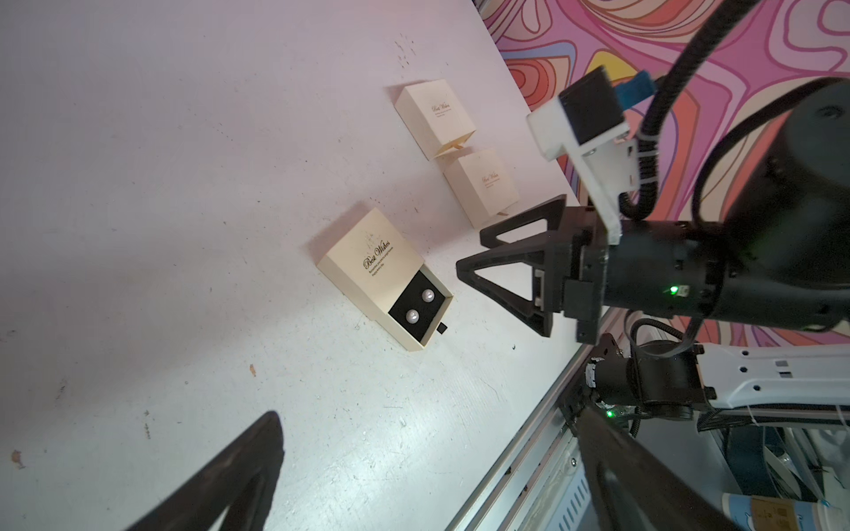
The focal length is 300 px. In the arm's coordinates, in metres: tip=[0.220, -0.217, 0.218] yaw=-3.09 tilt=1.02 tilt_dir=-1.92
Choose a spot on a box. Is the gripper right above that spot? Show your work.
Box: pixel (438, 122)
Where the gripper would land: (296, 416)
Error right in the image ≈ 0.119 m
Error up in the image ≈ 0.344 m
Image right, in the arm's axes = (cos(yaw), sin(yaw)) = (cos(-3.09), sin(-3.09)) = (-0.999, -0.052)
Image up, in the arm's axes = (-sin(yaw), cos(yaw)) = (0.052, -0.999)
Move = error right × image right + error up × image up = 0.119 × (-0.999, -0.052) + 0.344 × (0.052, -0.999) = (-0.101, -0.350) m
Target = tip + move = (0.220, -0.217) + (-0.101, -0.350) = (0.119, -0.567) m
Length of the move = √((-0.101)² + (-0.350)²) = 0.364 m
Lined up (within 0.02 m)? 0.364 ≥ 0.02, so no
